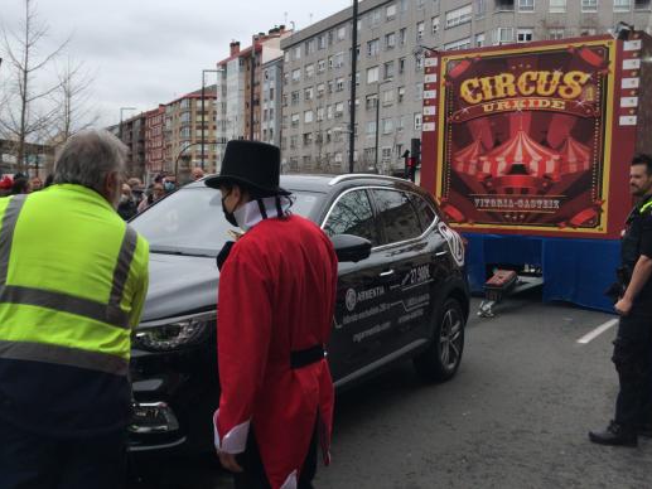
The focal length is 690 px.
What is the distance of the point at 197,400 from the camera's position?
10.8 ft

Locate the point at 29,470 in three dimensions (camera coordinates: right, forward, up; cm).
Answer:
(-92, 209, -70)

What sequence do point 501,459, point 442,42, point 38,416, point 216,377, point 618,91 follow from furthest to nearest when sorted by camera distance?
point 442,42 > point 618,91 > point 501,459 > point 216,377 > point 38,416

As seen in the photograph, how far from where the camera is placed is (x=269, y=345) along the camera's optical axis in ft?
7.72

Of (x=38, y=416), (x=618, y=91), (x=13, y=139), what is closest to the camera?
(x=38, y=416)

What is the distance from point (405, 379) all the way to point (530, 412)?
46.6 inches

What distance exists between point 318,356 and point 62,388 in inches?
35.1

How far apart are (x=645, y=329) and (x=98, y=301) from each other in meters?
3.77

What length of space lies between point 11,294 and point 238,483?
1.02 m

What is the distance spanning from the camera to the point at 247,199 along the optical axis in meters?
2.49

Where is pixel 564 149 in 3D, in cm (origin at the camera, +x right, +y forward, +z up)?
(353, 1040, 141)

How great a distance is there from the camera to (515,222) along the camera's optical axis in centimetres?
1095

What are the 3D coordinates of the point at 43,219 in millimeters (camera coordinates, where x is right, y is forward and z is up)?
(-901, 2154, 78)

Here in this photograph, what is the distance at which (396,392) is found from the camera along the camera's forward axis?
581 cm

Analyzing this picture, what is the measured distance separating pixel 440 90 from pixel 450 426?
24.2 ft

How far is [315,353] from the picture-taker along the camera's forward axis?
98.6 inches

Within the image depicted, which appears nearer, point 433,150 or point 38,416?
point 38,416

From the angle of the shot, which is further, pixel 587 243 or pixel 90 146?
pixel 587 243

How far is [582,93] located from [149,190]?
27.2ft

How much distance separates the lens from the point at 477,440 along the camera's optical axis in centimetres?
479

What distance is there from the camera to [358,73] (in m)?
70.5

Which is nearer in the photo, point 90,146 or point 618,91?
point 90,146

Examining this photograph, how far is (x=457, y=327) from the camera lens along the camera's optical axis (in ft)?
20.9
